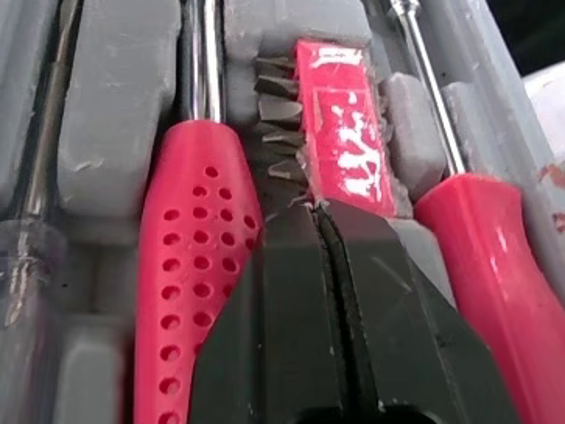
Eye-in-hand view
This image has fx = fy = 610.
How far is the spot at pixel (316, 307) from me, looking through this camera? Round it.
3 inches.
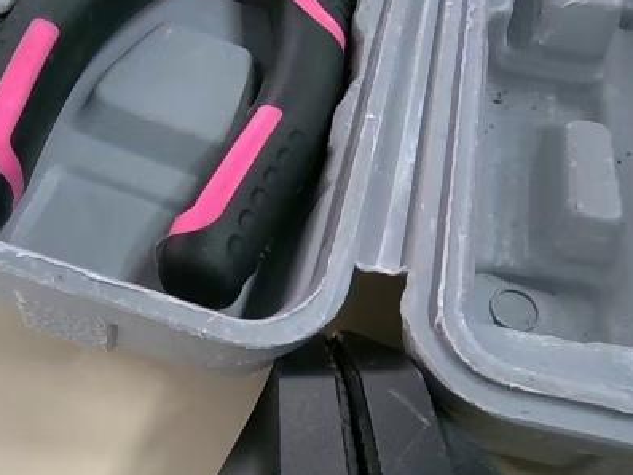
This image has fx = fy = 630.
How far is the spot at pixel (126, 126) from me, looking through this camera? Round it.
4 inches.
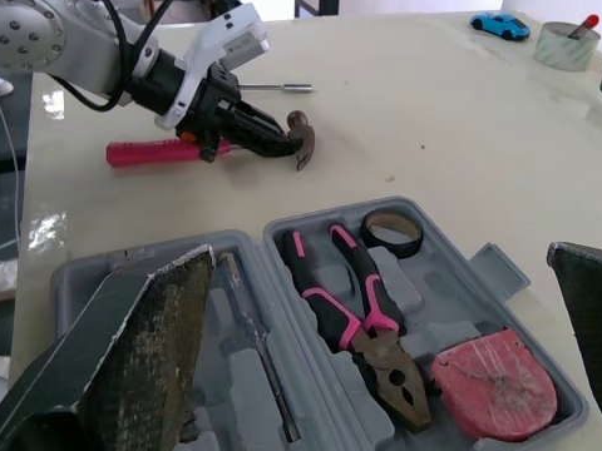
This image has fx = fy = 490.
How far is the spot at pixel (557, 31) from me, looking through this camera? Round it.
25 inches.
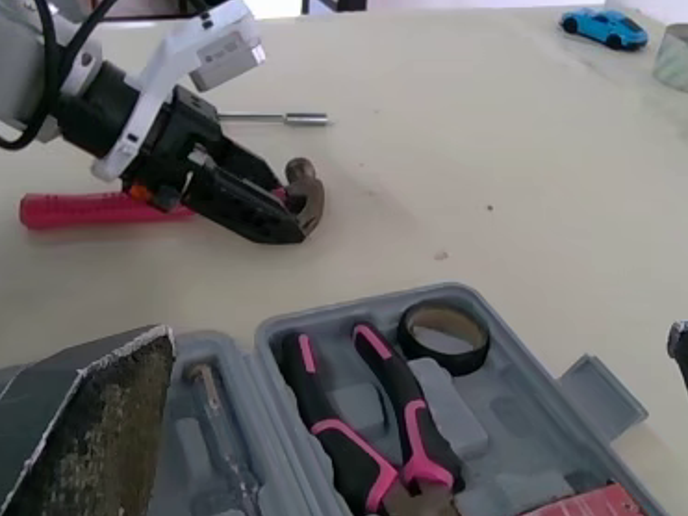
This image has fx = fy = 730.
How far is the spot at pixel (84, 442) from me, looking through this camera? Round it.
3 inches.
